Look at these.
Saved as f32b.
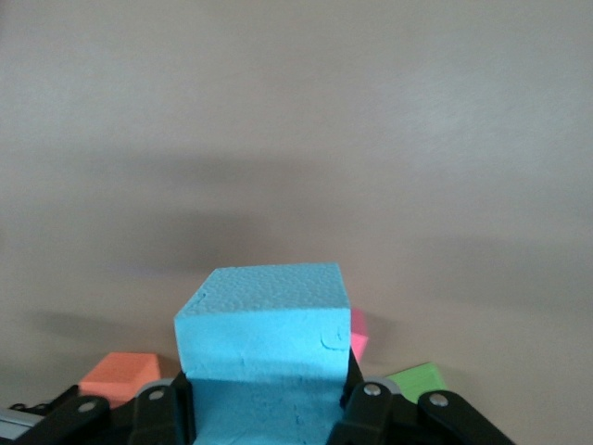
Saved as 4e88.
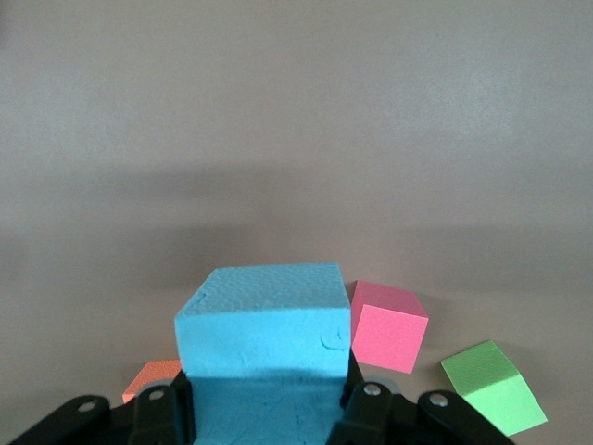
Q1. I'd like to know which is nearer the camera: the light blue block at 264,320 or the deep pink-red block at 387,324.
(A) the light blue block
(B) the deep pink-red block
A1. (A)

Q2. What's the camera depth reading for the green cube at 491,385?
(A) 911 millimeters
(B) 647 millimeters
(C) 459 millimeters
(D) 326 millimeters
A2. (D)

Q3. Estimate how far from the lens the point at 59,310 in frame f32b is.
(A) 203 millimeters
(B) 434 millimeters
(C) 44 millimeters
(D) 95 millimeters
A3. (B)

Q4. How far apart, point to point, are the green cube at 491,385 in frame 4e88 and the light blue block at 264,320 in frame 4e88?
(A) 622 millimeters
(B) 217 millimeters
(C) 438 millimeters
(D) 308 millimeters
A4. (D)

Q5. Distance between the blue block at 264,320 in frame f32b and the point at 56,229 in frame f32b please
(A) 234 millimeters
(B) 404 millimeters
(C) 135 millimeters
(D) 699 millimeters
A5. (B)

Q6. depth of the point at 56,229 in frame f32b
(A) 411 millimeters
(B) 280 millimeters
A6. (A)

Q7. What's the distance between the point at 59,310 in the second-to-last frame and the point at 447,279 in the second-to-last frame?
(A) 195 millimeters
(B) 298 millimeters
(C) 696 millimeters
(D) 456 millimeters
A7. (D)

